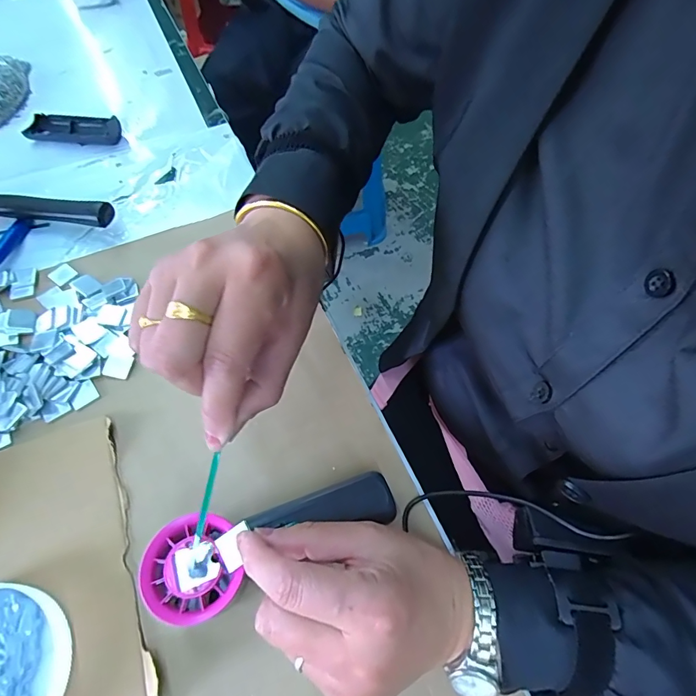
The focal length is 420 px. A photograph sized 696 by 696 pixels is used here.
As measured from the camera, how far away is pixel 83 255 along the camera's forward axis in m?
0.418

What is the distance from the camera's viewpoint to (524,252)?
20.6 centimetres

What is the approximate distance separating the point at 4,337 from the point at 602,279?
45.1 centimetres

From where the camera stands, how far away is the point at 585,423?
19.8 centimetres

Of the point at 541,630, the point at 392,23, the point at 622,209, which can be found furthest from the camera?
the point at 392,23

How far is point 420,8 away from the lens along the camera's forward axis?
0.854 feet

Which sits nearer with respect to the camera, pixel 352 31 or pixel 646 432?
pixel 646 432

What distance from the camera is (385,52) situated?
28.7 cm

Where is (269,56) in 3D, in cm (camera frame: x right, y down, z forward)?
(-14.7, -54.4, 78.6)

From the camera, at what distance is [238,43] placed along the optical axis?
73.0cm

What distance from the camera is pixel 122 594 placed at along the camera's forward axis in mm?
274

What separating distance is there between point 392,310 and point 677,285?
3.679 ft

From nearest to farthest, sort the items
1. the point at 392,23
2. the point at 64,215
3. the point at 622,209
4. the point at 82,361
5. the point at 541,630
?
the point at 622,209
the point at 541,630
the point at 392,23
the point at 82,361
the point at 64,215

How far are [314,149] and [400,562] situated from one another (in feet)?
0.831

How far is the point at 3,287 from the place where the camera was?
388 millimetres

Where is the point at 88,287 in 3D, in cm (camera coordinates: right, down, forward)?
(-23.9, -5.5, 38.7)

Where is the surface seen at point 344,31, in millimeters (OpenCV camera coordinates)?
(-2, -235, 312)

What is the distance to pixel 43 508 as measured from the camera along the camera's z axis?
297 mm

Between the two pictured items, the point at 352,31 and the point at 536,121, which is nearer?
the point at 536,121

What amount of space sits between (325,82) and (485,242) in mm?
187

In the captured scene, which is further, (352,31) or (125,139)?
(125,139)

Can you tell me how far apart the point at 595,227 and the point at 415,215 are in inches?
52.94

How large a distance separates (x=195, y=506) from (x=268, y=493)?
0.175 feet
